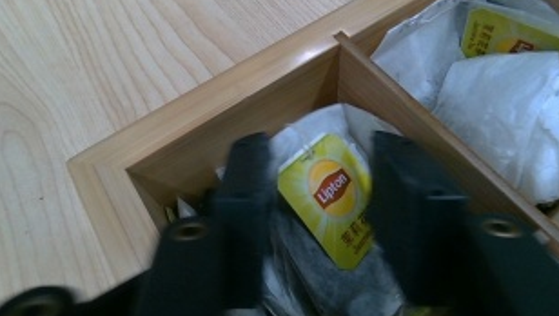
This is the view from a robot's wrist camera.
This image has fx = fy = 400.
Q: checking depth order, the point at x=195, y=48 or the tea bag located at x=329, y=195 nearer the camera? Reply in plain English.
A: In the depth comparison of the point at x=195, y=48 and the tea bag located at x=329, y=195, the closer one is the tea bag located at x=329, y=195.
Q: The point at x=256, y=278 is how far from the camera in inches? Reply in plain English.
A: In this image, the depth of the point at x=256, y=278 is roughly 2.8 inches.
Q: which is nearer, the point at x=8, y=164 or the point at x=447, y=26
Reply in plain English.
A: Of the point at x=8, y=164 and the point at x=447, y=26, the one in front from the camera's view is the point at x=447, y=26.
Q: Please give distance of the tea bag located at x=329, y=195 from the point at x=242, y=293. Give it in inches. Reply in plain English.
A: distance from the tea bag located at x=329, y=195 to the point at x=242, y=293 is roughly 1.2 inches
Q: Can you tell how far the point at x=322, y=207 is from the camera in inches? Reply in plain English.
A: The point at x=322, y=207 appears at a camera distance of 3.7 inches.
Q: Which is further off, the point at x=242, y=293 or the point at x=98, y=42? Reply in plain English.
A: Of the point at x=242, y=293 and the point at x=98, y=42, the one farther from the camera is the point at x=98, y=42.
